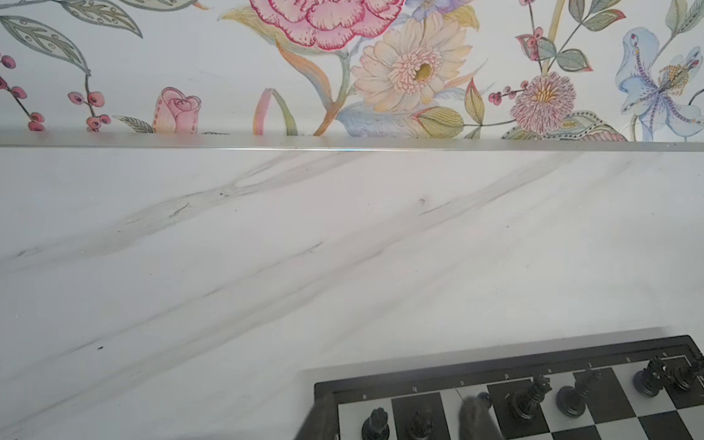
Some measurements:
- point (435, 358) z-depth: 14in.
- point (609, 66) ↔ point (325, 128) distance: 15in.
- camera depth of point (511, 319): 15in.
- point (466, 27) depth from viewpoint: 18in.
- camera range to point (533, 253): 17in.
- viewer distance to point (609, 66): 20in.
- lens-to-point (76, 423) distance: 12in.
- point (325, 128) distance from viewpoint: 21in.
